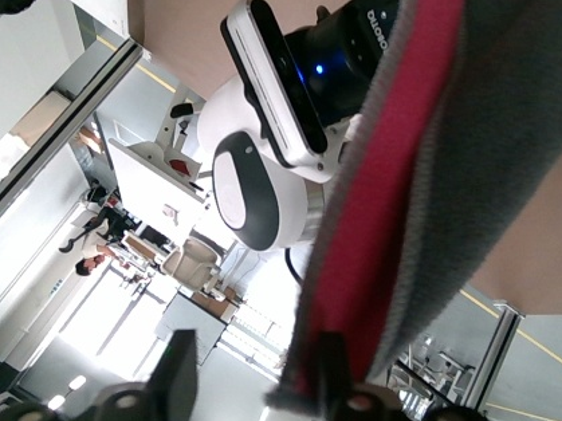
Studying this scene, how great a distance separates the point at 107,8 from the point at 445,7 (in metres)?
1.202

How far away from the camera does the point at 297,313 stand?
0.521ft

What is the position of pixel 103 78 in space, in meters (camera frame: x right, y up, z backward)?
(-0.438, 0.328, -1.272)

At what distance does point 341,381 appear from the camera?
0.430 feet

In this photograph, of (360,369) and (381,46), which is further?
(381,46)

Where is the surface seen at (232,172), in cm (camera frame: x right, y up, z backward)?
(-3.9, 3.1, -41.8)

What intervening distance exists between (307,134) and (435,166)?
0.645 ft

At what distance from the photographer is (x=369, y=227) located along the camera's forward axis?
6.23 inches

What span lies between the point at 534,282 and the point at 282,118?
3.326 feet

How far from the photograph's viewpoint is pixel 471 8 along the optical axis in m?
0.170

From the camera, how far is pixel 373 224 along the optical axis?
0.159m

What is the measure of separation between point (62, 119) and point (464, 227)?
1243mm

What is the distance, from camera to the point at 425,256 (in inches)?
6.46

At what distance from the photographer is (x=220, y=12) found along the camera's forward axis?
0.929 meters

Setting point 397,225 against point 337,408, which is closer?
point 337,408

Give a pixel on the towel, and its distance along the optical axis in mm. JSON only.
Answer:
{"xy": [491, 117], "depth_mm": 163}

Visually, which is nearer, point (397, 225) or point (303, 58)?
point (397, 225)

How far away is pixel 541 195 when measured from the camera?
861 millimetres
